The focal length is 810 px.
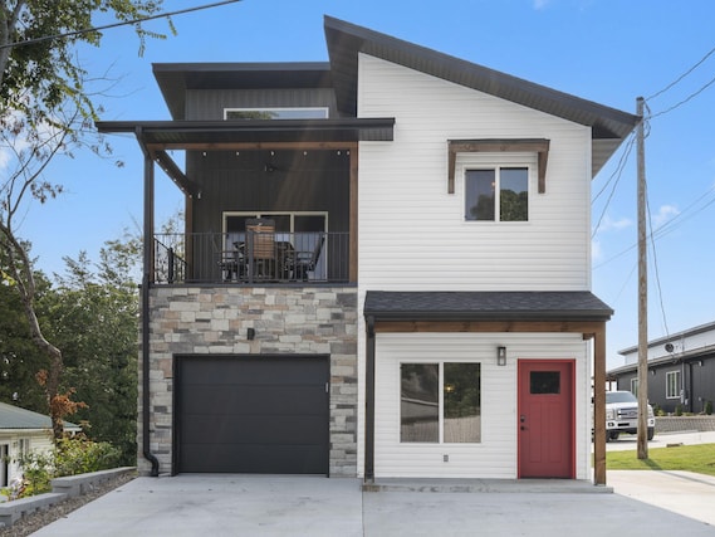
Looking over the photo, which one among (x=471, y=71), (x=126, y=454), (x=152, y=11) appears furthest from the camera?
(x=126, y=454)

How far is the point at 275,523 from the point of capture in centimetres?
1010

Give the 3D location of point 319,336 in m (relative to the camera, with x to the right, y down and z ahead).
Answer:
(-0.64, 1.15, 13.69)

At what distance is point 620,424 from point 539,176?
44.8 feet

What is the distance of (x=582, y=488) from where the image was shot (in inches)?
490

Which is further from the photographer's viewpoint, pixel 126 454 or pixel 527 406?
pixel 126 454

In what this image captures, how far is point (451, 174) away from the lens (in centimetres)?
1362

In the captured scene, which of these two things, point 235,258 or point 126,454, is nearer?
point 235,258

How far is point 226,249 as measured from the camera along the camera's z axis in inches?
620

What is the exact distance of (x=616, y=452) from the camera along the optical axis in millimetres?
20922

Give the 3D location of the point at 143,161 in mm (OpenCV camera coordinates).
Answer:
(-3705, -1853, 14040)

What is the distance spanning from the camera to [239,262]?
1457 cm

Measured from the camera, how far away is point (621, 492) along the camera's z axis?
1281cm

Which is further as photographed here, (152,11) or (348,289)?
(152,11)

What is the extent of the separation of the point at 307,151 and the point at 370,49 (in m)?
3.12

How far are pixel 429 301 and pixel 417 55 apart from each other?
4.08 m

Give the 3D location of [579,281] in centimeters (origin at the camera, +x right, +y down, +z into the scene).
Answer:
(375, 21, 1365)

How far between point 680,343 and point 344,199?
93.3 ft

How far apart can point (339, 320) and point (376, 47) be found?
4.66 m

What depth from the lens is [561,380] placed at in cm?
1358

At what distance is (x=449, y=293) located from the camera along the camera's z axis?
13520 mm

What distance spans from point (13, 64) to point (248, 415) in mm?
8164

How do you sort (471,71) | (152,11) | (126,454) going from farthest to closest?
(126,454)
(152,11)
(471,71)
